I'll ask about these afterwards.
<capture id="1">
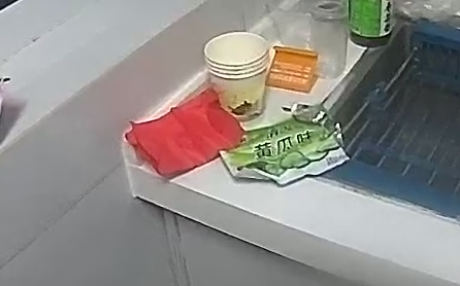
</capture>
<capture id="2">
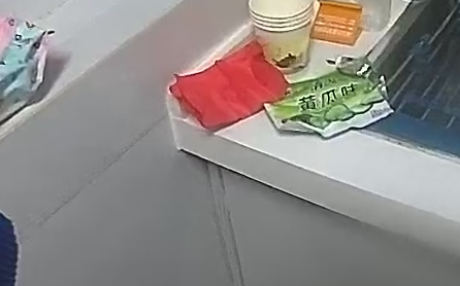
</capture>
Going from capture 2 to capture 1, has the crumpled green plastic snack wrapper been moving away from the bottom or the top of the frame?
The top
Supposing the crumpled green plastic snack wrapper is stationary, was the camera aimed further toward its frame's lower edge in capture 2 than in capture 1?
Yes
